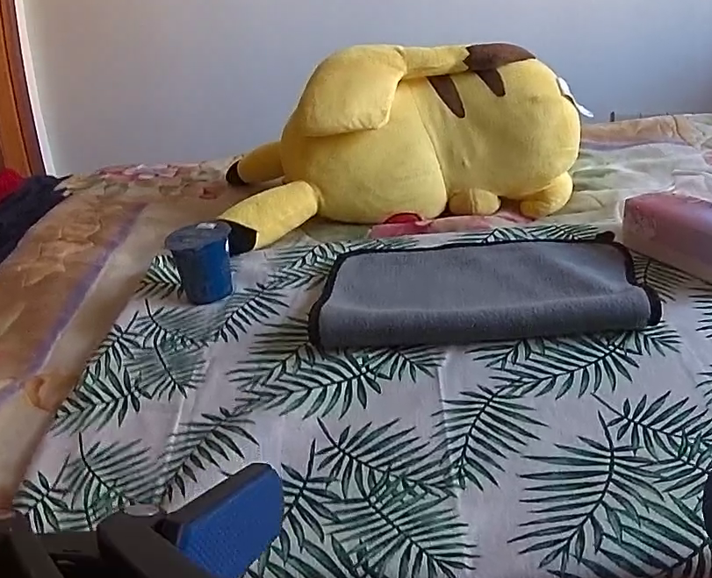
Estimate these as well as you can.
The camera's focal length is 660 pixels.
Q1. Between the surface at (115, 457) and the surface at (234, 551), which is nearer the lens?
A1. The nearer one is the surface at (234, 551).

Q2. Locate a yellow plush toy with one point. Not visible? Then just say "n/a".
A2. (431, 137)

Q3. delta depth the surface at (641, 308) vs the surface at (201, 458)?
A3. 6.6 centimeters.

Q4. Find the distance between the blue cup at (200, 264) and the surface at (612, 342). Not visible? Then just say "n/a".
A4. 39.0 centimeters

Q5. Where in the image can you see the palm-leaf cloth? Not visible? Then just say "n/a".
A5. (492, 431)

